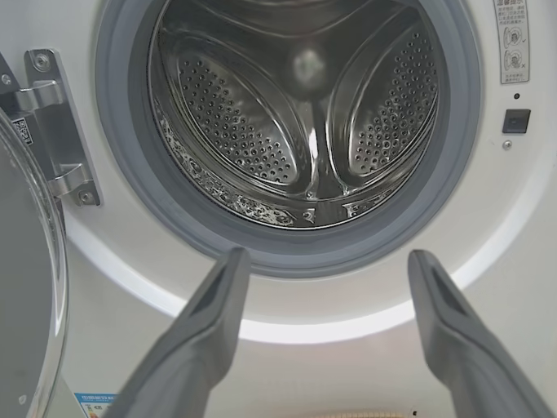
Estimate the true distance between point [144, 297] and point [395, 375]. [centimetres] 28.1
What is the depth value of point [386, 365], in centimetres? 43.2
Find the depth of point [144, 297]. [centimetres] 42.5
